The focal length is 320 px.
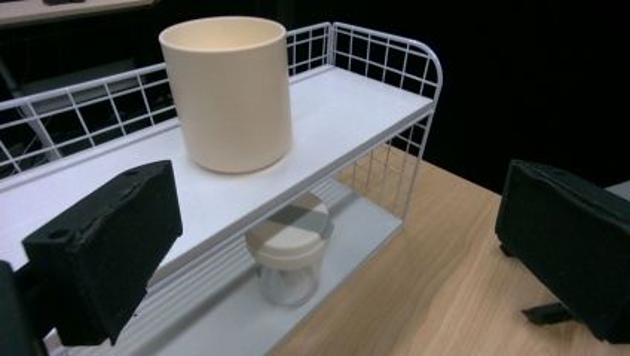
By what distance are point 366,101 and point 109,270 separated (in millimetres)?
300

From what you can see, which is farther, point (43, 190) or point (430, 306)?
point (430, 306)

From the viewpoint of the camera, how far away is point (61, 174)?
0.236m

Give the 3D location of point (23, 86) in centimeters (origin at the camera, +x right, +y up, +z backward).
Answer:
(-134.3, 42.2, -147.2)

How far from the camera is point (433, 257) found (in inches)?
16.82

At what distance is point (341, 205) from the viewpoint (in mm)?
480

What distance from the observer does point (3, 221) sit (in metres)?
0.199

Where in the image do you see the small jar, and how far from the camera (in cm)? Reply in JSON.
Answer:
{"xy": [288, 257], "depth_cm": 28.0}

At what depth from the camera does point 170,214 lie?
0.086 metres

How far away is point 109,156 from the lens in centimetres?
25.4

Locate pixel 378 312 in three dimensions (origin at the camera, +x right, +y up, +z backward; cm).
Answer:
(7.2, -15.3, -36.7)

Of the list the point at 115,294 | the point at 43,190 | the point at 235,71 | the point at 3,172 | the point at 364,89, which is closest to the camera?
the point at 115,294

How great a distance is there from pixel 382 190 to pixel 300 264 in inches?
10.81

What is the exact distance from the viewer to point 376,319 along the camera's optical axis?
0.361m

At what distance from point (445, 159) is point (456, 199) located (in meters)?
0.516

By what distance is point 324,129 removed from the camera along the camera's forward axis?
0.940ft

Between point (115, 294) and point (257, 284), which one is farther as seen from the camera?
point (257, 284)

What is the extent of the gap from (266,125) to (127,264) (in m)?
0.160
